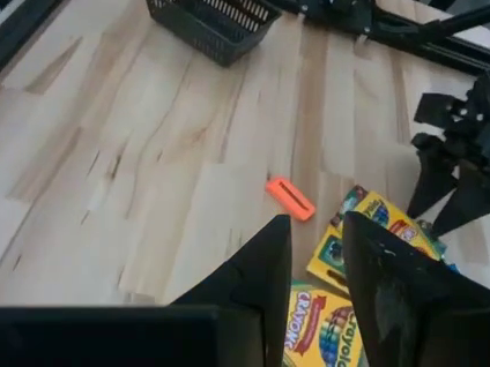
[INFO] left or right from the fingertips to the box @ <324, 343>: right
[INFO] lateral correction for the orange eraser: left
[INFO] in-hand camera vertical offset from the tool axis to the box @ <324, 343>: down: 192 mm
